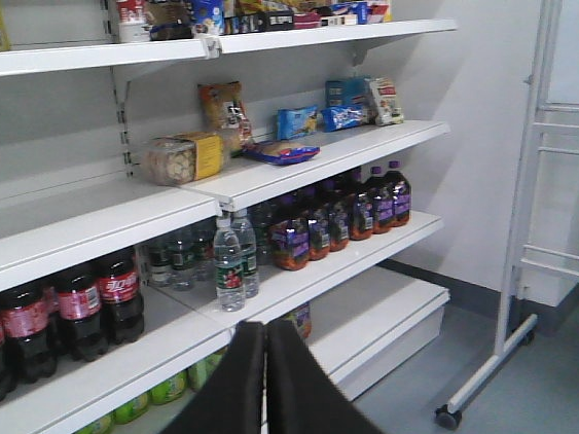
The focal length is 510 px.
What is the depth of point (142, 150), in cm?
113.3
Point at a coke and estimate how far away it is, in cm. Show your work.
Position in the image: (121, 297)
Edges: (100, 298), (140, 293)
Apparent size = √((140 - 100)² + (298 - 293)²) = 40 px
Actual size ≈ 8.0 cm
Depth = focal length · actual size / apparent size = 510 · 8.0 / 40 = 102.0 cm
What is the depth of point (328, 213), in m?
1.40
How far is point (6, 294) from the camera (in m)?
0.92
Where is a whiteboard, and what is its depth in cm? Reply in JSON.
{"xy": [571, 76], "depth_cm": 115.3}
